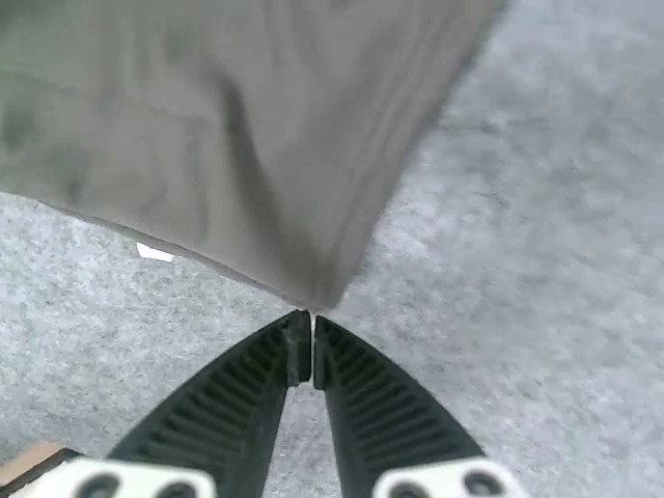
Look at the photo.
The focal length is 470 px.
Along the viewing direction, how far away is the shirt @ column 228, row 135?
192 millimetres
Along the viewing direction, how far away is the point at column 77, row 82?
184 millimetres
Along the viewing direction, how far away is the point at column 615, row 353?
238 millimetres
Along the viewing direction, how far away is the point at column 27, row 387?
243 millimetres
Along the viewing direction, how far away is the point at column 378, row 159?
197 millimetres
